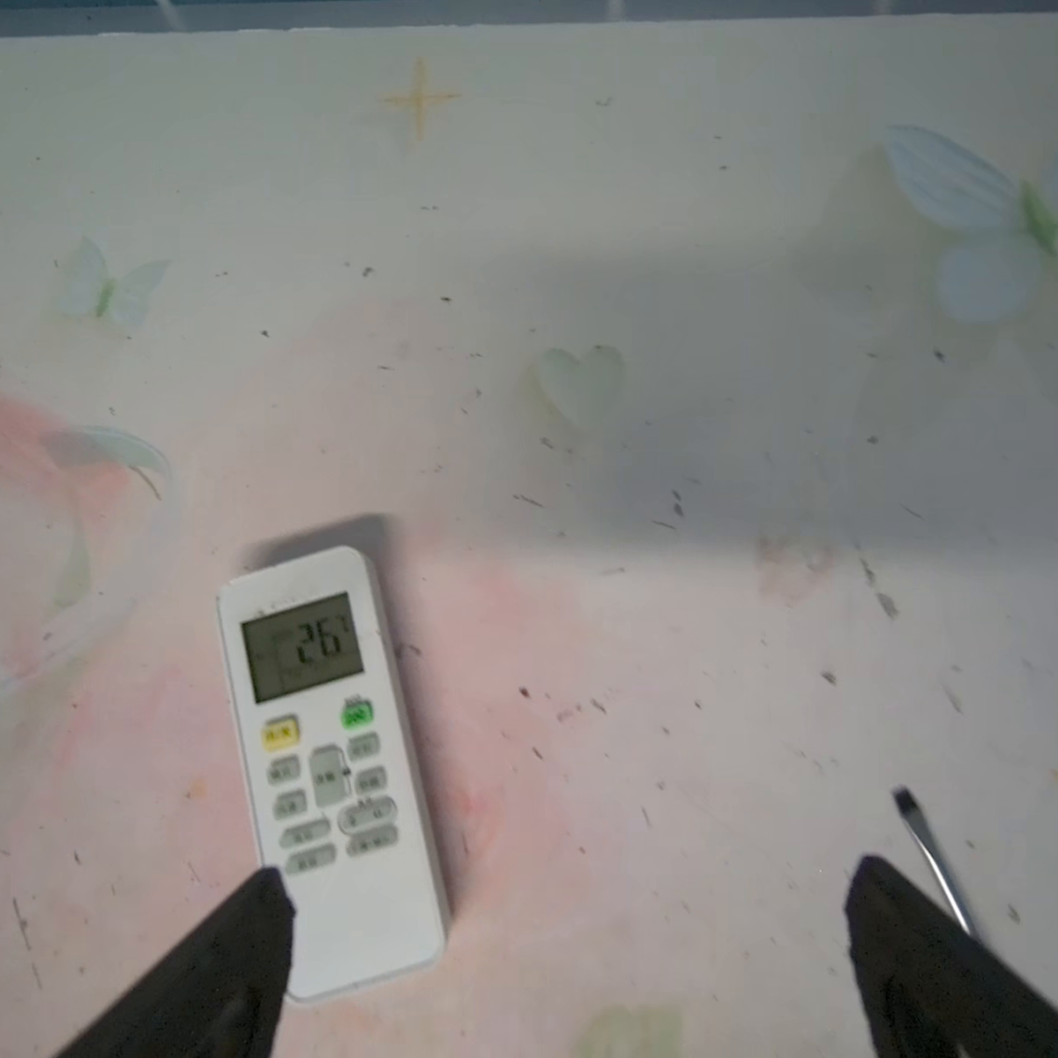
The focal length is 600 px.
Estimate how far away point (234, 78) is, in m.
0.26
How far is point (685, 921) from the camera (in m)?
0.20
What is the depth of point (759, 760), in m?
0.21
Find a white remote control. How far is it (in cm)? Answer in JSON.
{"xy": [344, 831], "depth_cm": 19.8}
